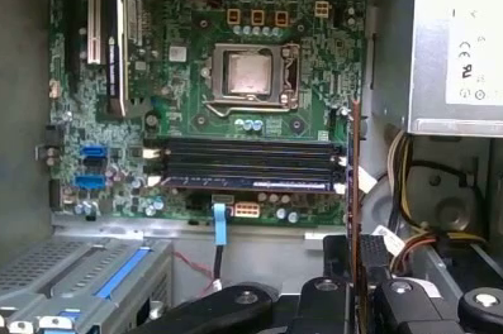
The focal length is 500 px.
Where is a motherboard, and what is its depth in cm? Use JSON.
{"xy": [207, 47], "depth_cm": 39.0}
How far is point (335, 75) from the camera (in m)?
0.393
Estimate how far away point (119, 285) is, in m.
0.325
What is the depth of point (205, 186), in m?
0.372
